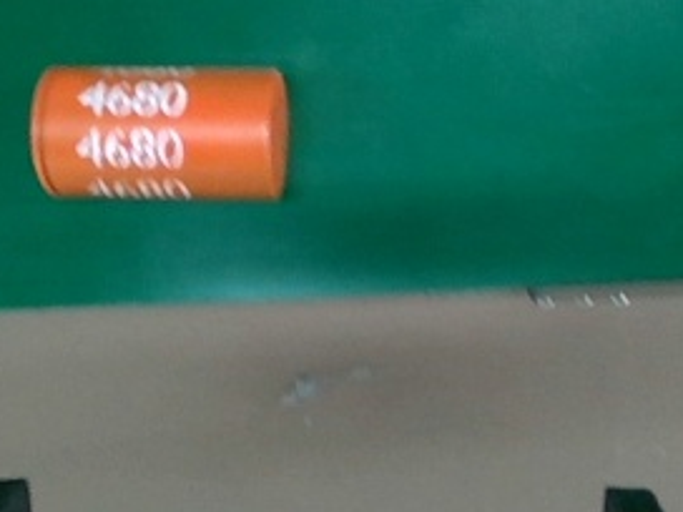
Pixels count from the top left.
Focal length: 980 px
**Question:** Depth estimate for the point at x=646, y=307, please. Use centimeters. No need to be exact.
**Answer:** 44 cm

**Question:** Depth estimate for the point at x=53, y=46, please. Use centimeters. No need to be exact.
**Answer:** 35 cm

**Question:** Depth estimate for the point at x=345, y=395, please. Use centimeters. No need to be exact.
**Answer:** 46 cm

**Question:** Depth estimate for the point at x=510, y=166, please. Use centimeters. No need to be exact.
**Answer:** 35 cm

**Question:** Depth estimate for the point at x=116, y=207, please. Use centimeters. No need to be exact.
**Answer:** 37 cm

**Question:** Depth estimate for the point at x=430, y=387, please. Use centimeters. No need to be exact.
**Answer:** 46 cm

